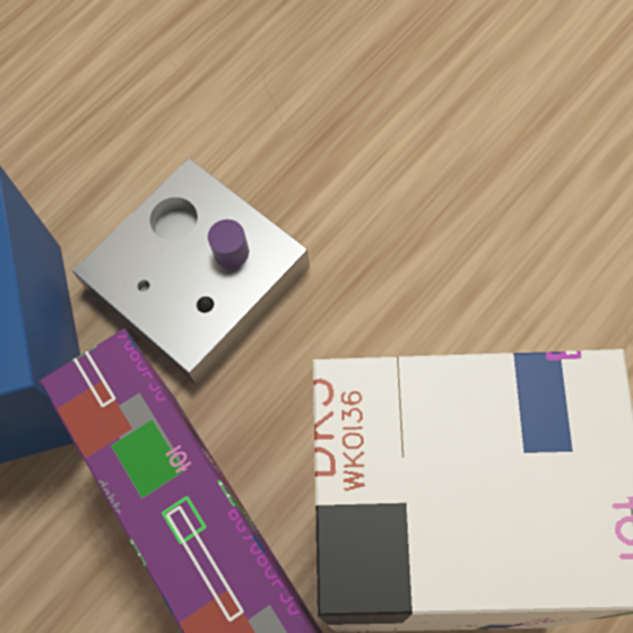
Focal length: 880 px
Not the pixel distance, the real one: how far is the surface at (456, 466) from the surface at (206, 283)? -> 21.2cm
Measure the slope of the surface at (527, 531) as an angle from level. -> 0 degrees
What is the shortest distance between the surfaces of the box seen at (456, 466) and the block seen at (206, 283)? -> 7.7cm
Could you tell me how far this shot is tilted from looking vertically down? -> 21 degrees
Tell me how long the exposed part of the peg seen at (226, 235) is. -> 1.8cm
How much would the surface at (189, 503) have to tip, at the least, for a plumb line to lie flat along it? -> 90 degrees
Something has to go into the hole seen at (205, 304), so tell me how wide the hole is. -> 0.9cm
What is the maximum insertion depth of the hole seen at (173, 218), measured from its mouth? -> 1.2cm
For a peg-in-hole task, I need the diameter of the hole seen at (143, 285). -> 0.6cm
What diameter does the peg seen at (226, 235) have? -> 1.8cm
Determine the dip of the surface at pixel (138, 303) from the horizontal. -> 0 degrees
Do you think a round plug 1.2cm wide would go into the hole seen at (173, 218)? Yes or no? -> yes
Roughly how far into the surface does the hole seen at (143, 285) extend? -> 0.7cm
